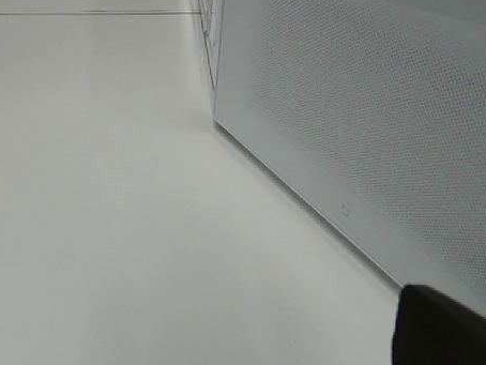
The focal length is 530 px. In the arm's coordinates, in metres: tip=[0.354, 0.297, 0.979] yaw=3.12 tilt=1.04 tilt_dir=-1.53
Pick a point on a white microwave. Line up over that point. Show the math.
White microwave: pixel (368, 72)
Spot straight below the gripper: below the image
Gap right in the image ≈ 0.107 m
Gap up in the image ≈ 0.207 m
Image right, in the arm's axes = (cos(yaw), sin(yaw)) = (cos(3.12), sin(3.12)) = (-1.000, 0.022)
Image up, in the arm's axes = (-sin(yaw), cos(yaw)) = (-0.022, -1.000)
Move = gap right * image right + gap up * image up = 0.107 * (-1.000, 0.022) + 0.207 * (-0.022, -1.000) = (-0.112, -0.205) m
Target = tip + move = (0.354, 0.297) + (-0.112, -0.205) = (0.242, 0.092) m
Distance to move = sqrt((-0.112)^2 + (-0.205)^2) = 0.234 m
Lined up before moving (within 0.02 m)? 0.234 >= 0.02, so no
